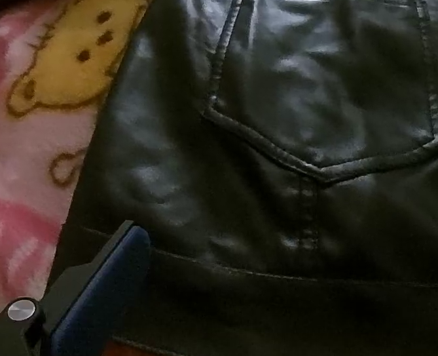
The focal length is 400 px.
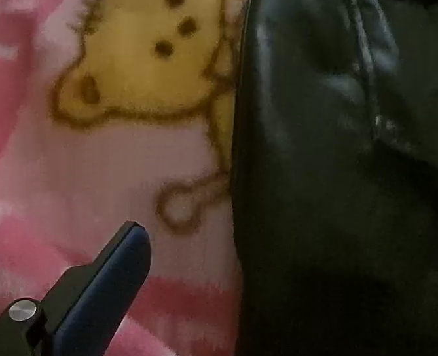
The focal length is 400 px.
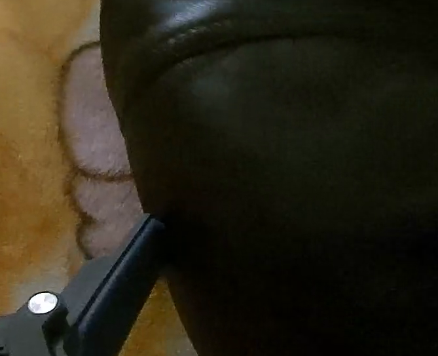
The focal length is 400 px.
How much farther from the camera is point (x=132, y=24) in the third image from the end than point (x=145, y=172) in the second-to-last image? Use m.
0.097 metres

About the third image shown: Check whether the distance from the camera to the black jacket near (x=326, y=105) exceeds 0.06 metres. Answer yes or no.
yes

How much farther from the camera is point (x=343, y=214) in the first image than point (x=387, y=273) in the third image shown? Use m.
0.065 metres

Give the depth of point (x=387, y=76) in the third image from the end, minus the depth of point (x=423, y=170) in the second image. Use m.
0.043 metres

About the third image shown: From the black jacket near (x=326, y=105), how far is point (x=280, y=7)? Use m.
0.039 metres

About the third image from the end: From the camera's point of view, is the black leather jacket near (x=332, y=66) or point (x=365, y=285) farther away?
the black leather jacket near (x=332, y=66)

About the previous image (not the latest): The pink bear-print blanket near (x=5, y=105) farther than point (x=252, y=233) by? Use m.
0.053 metres

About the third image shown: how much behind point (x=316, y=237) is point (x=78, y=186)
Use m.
0.076 metres

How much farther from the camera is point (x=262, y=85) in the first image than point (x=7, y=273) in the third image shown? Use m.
0.049 metres

